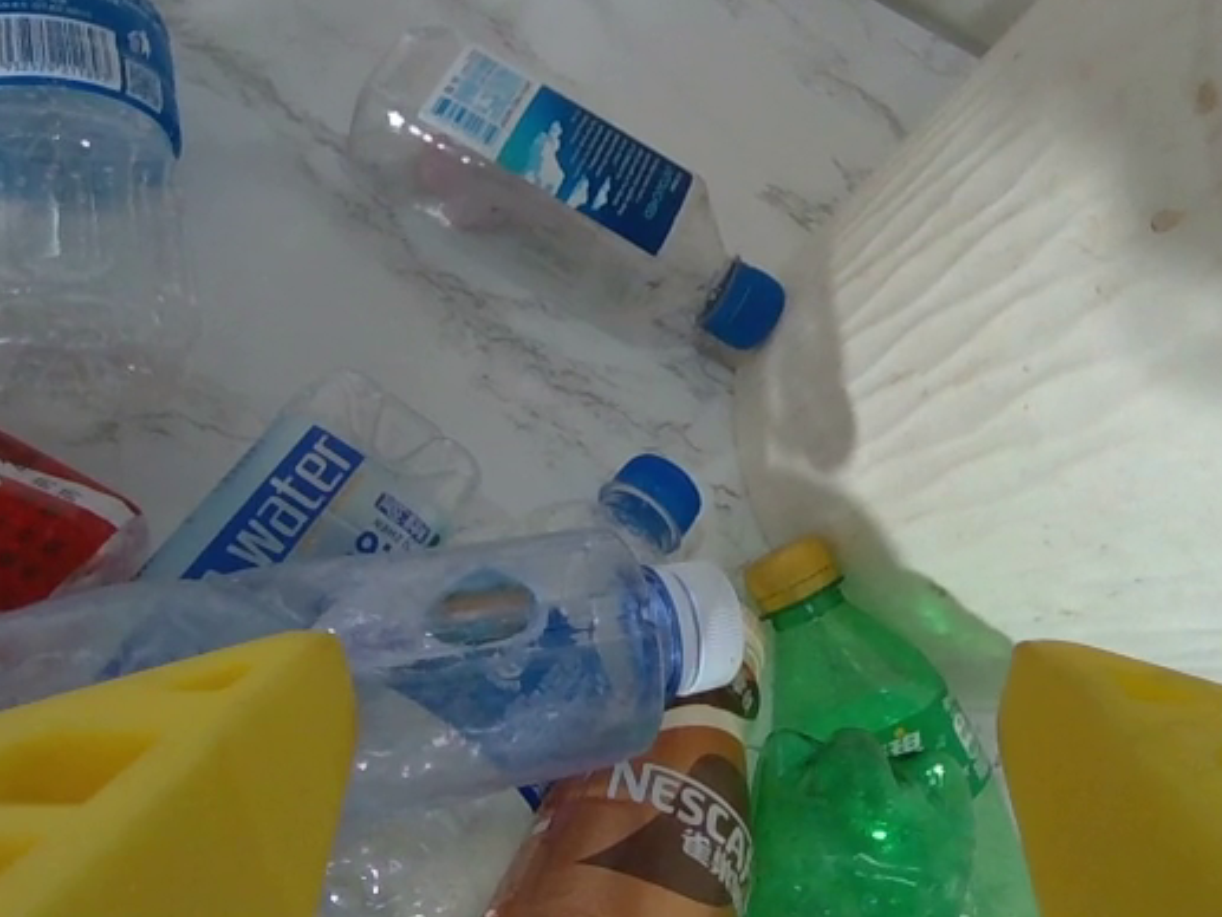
Sweeping your gaze from the left side of the picture, which of the small bottle at x=589, y=218 or the green bottle at x=852, y=896 would you notice earlier? -> The small bottle
To check whether a tray fits between them, you run a ruler from the small bottle at x=589, y=218 toward the green bottle at x=852, y=896. Which way in the picture does it point, right or left? -> Right
